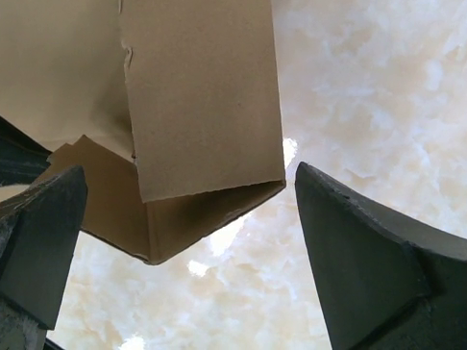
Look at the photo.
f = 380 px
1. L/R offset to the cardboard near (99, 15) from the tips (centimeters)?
Left 8.3 centimeters.
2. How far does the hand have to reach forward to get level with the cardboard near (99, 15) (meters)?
0.198 meters.
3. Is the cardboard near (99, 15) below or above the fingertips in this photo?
Above.
